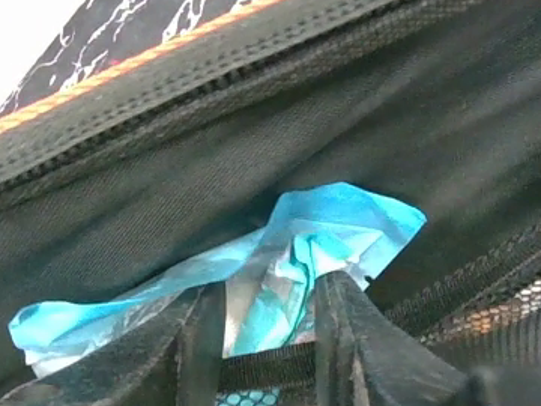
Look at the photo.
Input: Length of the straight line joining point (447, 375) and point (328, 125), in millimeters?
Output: 57mm
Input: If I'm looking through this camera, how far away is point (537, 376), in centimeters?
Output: 3.4cm
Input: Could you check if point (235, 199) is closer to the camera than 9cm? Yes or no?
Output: No
